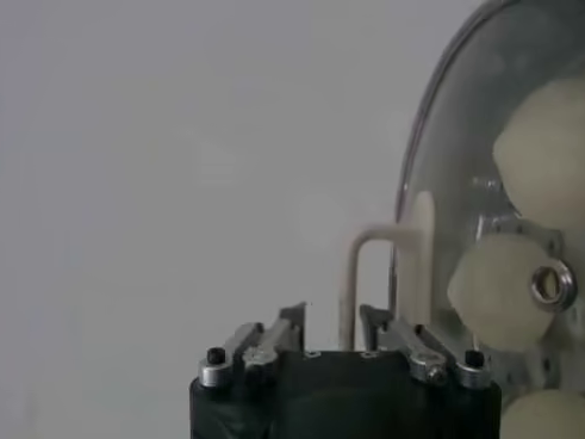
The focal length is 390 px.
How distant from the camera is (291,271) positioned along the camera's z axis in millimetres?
473

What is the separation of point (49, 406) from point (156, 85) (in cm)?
39.0

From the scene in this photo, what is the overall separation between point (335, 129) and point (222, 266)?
217 millimetres

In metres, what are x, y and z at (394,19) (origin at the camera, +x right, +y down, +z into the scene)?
(0.134, -0.259, 0.502)

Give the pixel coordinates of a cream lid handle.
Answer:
(350, 280)

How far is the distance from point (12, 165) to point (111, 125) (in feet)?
0.397

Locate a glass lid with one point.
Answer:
[454, 143]

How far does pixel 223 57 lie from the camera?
0.485m

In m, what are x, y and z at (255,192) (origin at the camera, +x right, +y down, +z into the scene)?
(-0.044, -0.032, 0.477)

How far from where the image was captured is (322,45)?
494 mm

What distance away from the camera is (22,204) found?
1.533 feet

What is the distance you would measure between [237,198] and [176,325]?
0.537 feet

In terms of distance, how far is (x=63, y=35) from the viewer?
0.481 metres

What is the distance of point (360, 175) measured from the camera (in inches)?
19.14

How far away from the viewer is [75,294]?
18.18 inches

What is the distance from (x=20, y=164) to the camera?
47.0 centimetres
